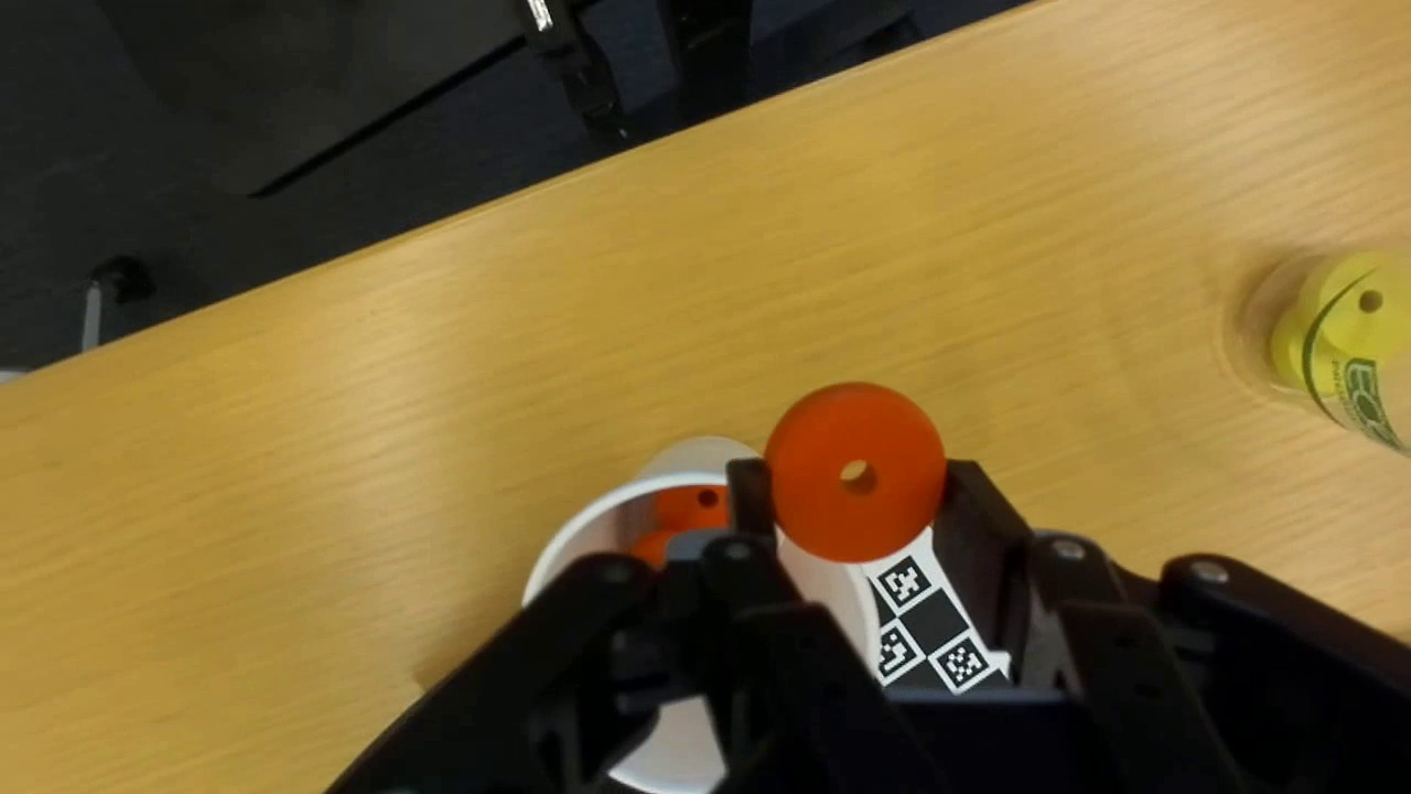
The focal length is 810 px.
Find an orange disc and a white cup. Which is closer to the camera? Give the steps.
Orange disc: pixel (854, 453), depth ≈ 16.1 cm
White cup: pixel (674, 751), depth ≈ 21.7 cm
Depths: 16.1 < 21.7
Closer: orange disc
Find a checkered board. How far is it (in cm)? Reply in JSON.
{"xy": [938, 657], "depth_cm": 30.7}
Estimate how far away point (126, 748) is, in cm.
33.1
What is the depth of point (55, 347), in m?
1.347
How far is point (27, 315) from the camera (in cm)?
133.7
